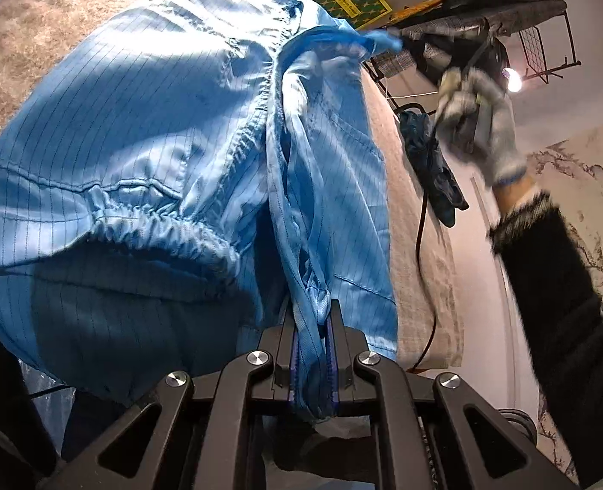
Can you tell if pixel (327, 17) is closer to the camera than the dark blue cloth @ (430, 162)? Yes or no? Yes
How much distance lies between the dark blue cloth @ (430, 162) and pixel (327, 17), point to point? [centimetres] Around 40.4 centimetres, point to point.
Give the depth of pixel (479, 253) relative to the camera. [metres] Estimated at 1.129 metres.
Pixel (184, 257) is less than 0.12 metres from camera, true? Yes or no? Yes
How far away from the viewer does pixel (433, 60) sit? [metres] Around 0.256 metres.
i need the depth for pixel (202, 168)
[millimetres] Approximately 118 millimetres.
